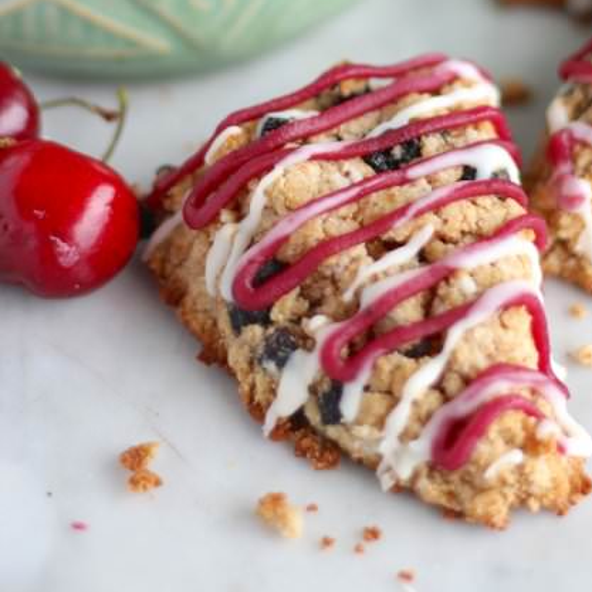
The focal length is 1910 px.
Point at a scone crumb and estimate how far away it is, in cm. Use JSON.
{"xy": [280, 514], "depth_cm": 31.3}
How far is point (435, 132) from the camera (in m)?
0.330
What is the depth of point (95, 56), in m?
0.368
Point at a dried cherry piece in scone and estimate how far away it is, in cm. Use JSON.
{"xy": [393, 156], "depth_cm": 32.6}
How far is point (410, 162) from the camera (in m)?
0.326
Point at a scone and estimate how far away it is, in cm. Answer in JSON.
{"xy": [381, 286], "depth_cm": 30.9}
